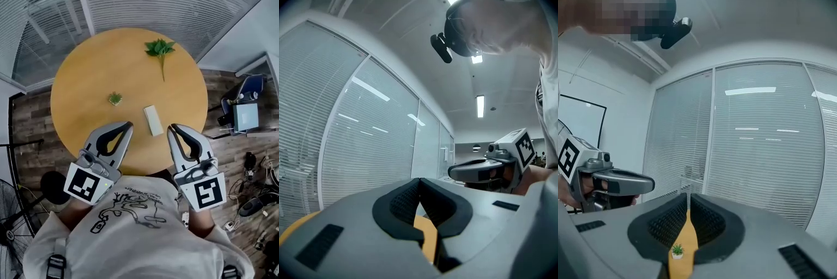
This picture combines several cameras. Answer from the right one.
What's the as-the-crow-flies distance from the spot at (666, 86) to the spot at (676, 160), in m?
1.35 m

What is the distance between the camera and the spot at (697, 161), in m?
0.99 m

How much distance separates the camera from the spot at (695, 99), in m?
1.21 m

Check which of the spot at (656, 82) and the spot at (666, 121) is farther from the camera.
the spot at (656, 82)

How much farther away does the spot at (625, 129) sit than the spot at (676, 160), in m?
0.25 m

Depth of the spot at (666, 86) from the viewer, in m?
1.55 m

